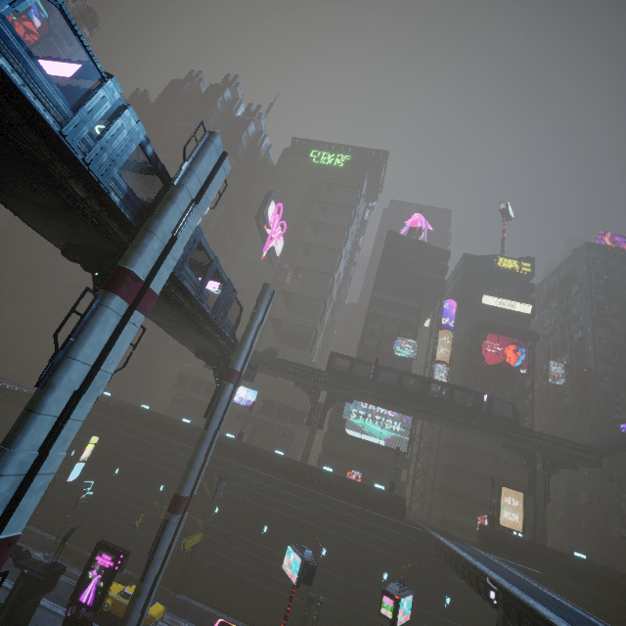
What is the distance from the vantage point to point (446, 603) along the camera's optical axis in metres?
28.4

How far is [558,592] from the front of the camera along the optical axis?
2816cm

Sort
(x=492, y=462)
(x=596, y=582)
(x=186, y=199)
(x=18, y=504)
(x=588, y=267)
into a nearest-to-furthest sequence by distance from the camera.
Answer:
(x=18, y=504) → (x=186, y=199) → (x=596, y=582) → (x=492, y=462) → (x=588, y=267)

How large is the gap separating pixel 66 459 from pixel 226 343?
27986mm

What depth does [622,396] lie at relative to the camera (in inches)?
1785

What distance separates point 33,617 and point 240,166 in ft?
258

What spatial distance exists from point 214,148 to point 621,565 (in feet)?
199

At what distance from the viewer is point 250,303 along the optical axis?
6016 cm

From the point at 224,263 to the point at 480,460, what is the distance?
64.1m

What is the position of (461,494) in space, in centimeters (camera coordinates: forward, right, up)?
(4200, 1988, -2435)

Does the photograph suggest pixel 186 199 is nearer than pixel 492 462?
Yes

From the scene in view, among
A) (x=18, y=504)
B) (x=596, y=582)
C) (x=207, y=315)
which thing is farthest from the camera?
(x=596, y=582)

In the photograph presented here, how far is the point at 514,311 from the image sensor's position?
50969 mm

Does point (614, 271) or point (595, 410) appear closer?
point (595, 410)

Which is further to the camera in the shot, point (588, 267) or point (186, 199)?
point (588, 267)

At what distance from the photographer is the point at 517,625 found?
16062 mm

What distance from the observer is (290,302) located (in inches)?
2376

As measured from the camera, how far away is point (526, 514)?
133ft

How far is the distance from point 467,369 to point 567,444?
1772cm

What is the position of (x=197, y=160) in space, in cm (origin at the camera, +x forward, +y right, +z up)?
(1417, -525, 689)

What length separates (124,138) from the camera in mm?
11523

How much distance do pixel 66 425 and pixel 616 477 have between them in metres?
58.0

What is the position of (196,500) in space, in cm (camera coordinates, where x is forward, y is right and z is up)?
(3319, -1239, -1986)
